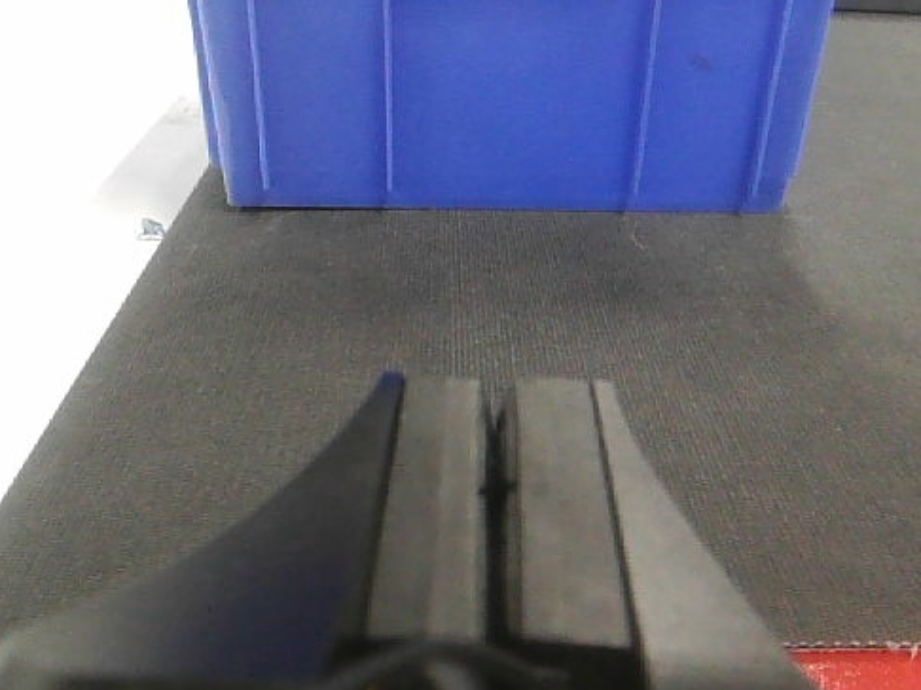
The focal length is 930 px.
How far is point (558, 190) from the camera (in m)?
0.51
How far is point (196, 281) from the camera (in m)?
0.43
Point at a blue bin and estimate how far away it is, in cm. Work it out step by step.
Position in the image: (440, 21)
Endpoints: (192, 18), (827, 25)
Apparent size = √((827 − 192)² + (25 − 18)²) = 635 px
Physical size ≈ 31.7 cm
Distance from the camera = focal length × physical size / apparent size = 930 × 31.7 / 635 = 46.4 cm
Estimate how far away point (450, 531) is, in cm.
8.4
